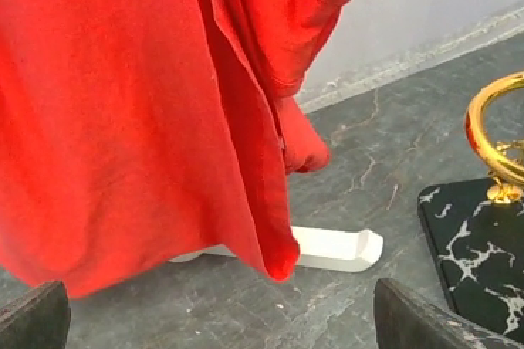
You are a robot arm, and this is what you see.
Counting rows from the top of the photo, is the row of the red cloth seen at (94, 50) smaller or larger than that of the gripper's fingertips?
Smaller.
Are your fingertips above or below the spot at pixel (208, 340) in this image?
Above.
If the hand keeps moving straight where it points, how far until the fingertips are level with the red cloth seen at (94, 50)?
18.0cm.
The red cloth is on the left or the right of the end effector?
Left.
